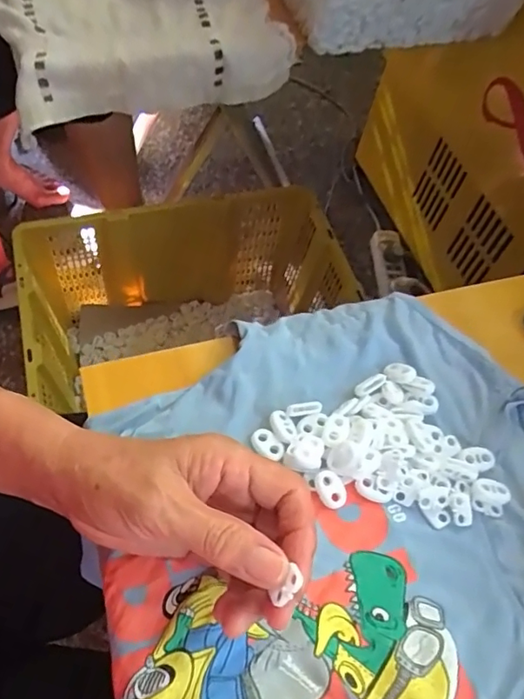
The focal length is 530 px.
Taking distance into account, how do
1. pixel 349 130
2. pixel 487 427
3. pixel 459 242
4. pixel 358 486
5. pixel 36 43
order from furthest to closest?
pixel 349 130, pixel 459 242, pixel 36 43, pixel 487 427, pixel 358 486

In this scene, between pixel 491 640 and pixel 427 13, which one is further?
pixel 427 13

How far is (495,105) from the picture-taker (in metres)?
0.754

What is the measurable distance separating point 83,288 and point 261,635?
74.0 centimetres

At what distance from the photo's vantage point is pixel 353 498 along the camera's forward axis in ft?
1.032

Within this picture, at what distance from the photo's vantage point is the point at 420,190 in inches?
41.82

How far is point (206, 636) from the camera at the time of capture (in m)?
0.261

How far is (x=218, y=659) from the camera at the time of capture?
10.12 inches

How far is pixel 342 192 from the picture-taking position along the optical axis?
1.234m

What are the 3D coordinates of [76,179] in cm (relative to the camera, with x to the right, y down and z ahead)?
(-42.9, -38.2, 120.0)

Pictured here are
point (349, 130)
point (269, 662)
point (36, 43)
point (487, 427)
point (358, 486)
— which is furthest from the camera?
point (349, 130)

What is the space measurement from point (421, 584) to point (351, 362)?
142mm

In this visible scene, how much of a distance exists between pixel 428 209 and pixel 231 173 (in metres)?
0.464

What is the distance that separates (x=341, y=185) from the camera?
123.9 cm

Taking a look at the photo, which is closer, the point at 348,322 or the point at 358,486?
the point at 358,486

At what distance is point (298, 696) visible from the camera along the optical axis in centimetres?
25.4

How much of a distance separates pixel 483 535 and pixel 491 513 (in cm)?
1.4

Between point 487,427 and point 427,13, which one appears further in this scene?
point 427,13

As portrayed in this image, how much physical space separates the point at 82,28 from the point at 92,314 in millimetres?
459

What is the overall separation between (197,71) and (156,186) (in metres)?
0.612

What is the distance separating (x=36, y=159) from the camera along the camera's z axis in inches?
45.80

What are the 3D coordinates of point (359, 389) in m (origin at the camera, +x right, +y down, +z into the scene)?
(0.060, 0.028, 0.346)

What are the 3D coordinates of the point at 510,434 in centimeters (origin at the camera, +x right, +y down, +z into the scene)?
(15.4, 5.6, 34.6)
